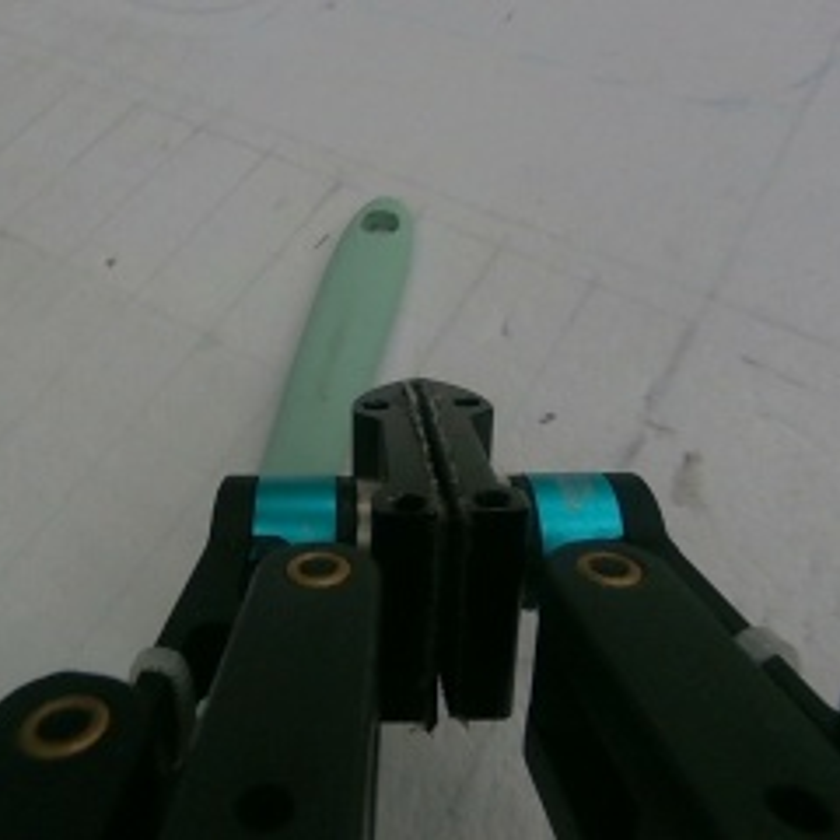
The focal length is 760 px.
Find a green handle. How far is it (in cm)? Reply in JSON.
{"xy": [337, 330], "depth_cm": 14.5}
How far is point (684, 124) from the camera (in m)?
0.170
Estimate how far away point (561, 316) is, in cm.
14.5
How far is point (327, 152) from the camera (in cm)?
17.3
